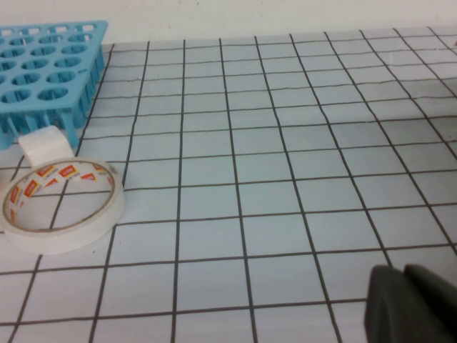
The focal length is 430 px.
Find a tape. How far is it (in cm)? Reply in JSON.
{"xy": [64, 241], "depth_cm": 29.5}
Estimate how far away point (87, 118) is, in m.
0.43
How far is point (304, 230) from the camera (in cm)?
31.6
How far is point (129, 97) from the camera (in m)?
0.46
